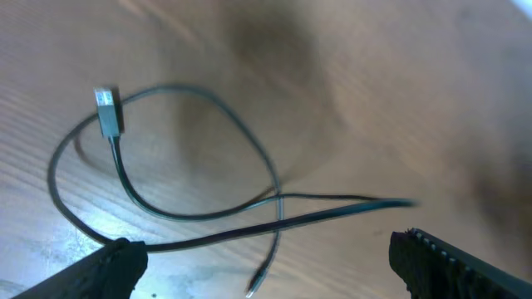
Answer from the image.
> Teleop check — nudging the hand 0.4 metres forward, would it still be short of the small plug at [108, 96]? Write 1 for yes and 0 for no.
0
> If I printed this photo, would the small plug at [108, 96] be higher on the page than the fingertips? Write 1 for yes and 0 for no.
1.
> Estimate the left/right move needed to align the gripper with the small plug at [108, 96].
141 millimetres to the left.
